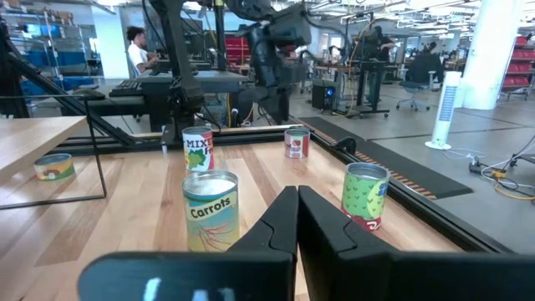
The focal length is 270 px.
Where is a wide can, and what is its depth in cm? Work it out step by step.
Position in the image: (209, 186)
Edges: (184, 212), (237, 209)
Size in pixels = √((237 - 184)² + (212 - 209)²) = 53 px
Real size ≈ 6.0 cm
Depth = focal length · real size / size in pixels = 270 · 6.0 / 53 = 30.6 cm
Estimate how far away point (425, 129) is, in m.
4.304
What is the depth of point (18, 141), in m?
0.310
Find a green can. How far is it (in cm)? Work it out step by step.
Position in the image: (366, 179)
Edges: (343, 192), (384, 200)
Size in pixels = √((384 - 343)² + (200 - 192)²) = 42 px
Real size ≈ 5.8 cm
Depth = focal length · real size / size in pixels = 270 · 5.8 / 42 = 37.3 cm
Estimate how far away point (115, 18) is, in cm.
383.2
